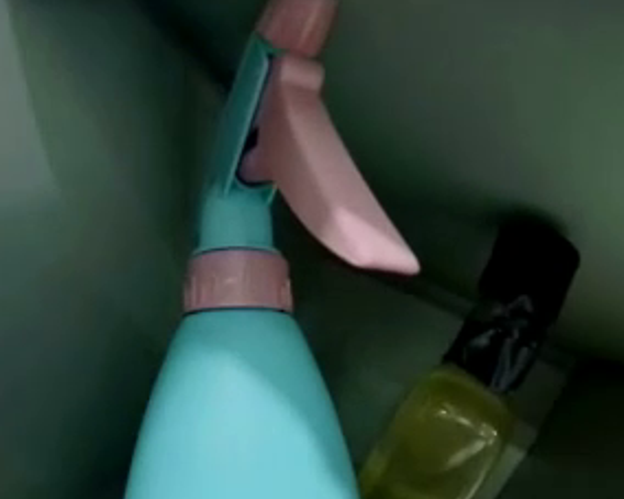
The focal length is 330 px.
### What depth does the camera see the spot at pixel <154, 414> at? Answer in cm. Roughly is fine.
About 7cm

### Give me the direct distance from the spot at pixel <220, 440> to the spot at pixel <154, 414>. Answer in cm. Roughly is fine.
About 2cm

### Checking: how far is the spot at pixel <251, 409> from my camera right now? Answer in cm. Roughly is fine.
About 7cm

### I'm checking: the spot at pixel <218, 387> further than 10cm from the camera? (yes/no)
No

